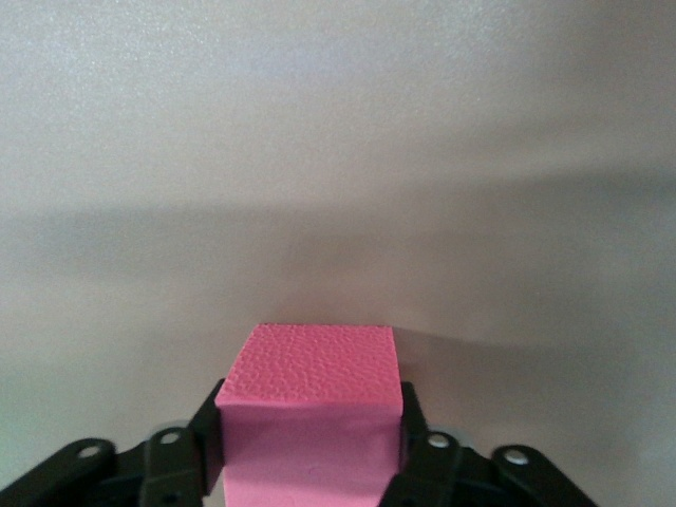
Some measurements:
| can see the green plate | No. |
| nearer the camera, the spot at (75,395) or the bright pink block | The bright pink block. |
